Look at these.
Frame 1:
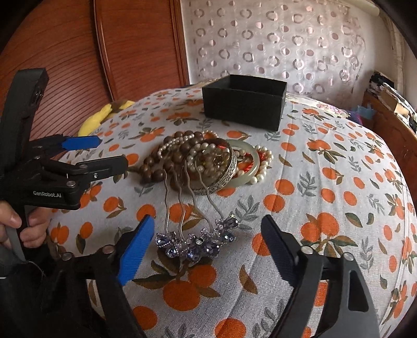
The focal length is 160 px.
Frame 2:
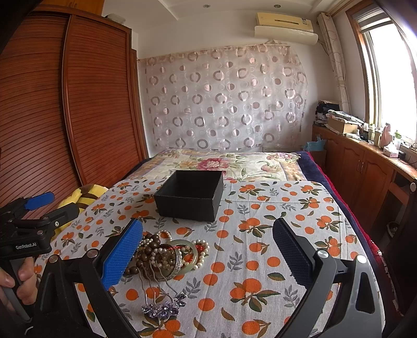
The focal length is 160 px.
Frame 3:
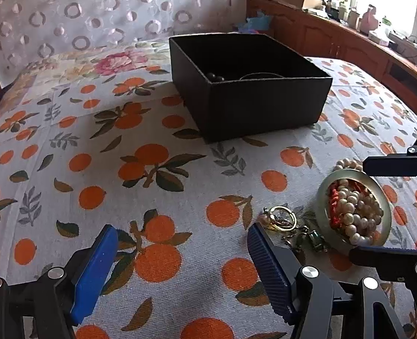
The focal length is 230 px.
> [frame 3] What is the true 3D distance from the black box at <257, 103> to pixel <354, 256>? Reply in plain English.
Measured in 3D, the distance from the black box at <257, 103> to pixel <354, 256> is 13.2 centimetres.
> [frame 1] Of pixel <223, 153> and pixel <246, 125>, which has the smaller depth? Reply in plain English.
Between pixel <223, 153> and pixel <246, 125>, the one that comes first in depth is pixel <223, 153>.
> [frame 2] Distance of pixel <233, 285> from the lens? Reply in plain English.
Pixel <233, 285> lies at roughly 18.4 centimetres from the camera.
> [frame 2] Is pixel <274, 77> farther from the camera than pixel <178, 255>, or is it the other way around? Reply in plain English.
Given pixel <274, 77> and pixel <178, 255>, the farther one from the lens is pixel <274, 77>.
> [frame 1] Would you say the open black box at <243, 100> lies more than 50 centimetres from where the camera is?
no
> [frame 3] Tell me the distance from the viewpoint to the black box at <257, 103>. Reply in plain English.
The black box at <257, 103> sits 17.2 centimetres from the camera.
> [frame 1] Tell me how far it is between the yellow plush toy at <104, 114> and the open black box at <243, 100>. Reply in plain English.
The Euclidean distance from the yellow plush toy at <104, 114> to the open black box at <243, 100> measures 54.8 centimetres.
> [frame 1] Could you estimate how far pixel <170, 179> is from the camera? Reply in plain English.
The estimated depth of pixel <170, 179> from the camera is 17.1 centimetres.
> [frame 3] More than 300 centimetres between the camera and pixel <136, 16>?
no
